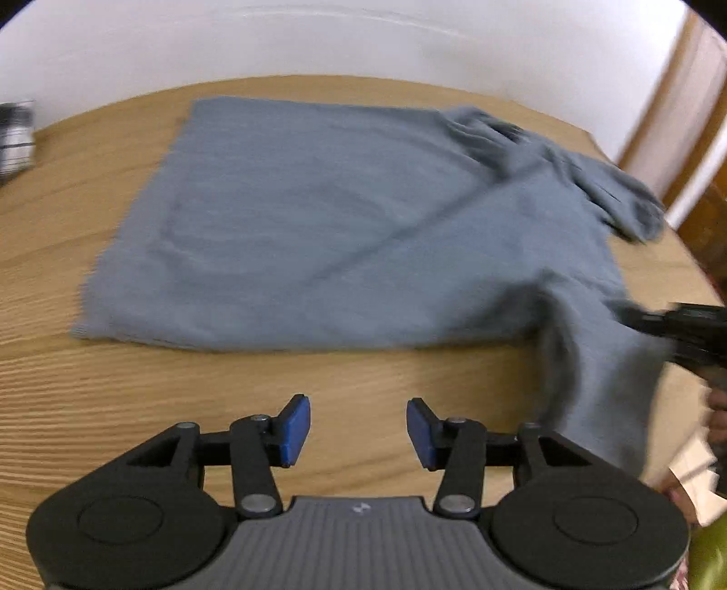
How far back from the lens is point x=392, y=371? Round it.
Approximately 10 inches.

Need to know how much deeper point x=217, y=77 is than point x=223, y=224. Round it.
Estimated 8 inches.

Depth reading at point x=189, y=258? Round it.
Close to 10 inches.

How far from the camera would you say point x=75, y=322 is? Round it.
Roughly 8 inches from the viewpoint.

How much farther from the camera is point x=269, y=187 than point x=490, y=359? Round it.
3 inches more distance.

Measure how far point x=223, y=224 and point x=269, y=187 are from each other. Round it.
I'd say 3 inches.

